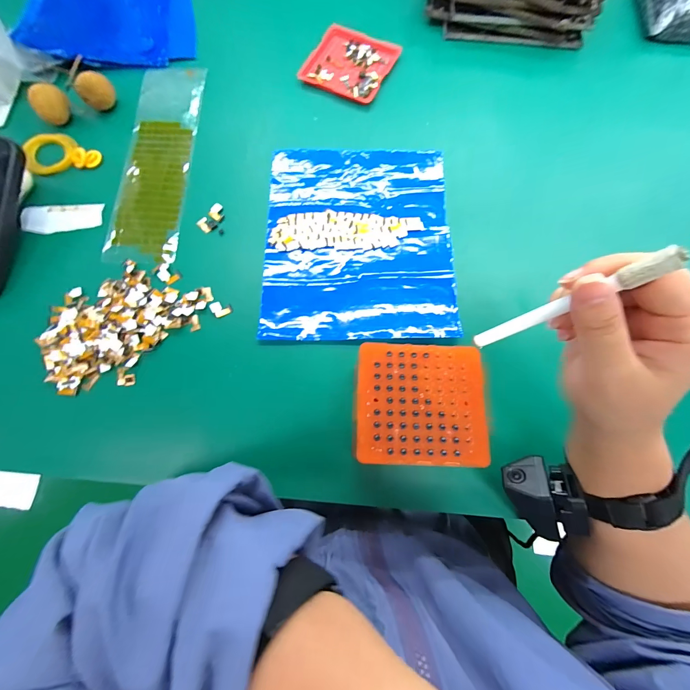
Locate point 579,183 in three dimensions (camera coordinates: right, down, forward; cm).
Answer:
(27.7, -19.1, 37.4)

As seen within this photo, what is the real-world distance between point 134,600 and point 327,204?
1.136ft

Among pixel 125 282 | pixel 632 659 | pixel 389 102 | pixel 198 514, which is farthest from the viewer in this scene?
pixel 389 102

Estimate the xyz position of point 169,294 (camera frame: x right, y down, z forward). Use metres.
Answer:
(-0.174, -0.050, 0.313)

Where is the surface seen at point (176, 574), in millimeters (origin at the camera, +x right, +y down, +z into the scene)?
(-76, 104, 143)

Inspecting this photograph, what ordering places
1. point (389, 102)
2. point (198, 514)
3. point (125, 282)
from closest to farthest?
point (198, 514), point (125, 282), point (389, 102)

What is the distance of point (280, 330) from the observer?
30.3cm

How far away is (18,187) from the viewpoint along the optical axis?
12.44 inches

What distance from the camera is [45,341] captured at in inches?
11.33

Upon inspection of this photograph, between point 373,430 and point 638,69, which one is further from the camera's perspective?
point 638,69

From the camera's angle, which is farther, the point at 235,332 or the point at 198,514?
the point at 235,332

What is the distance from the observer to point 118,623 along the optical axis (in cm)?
13.2

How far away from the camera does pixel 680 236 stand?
342 mm

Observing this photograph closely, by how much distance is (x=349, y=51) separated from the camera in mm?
404

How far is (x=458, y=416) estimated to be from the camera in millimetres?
221

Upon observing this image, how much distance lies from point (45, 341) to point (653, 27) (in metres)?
0.789

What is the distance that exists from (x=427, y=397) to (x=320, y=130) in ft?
1.125

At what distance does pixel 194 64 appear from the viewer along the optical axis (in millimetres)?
399

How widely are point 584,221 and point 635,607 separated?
34.0 centimetres

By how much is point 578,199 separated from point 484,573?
398mm

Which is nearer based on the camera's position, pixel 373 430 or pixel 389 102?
pixel 373 430

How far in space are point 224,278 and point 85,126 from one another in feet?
0.911

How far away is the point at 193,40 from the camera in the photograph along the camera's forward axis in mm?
413
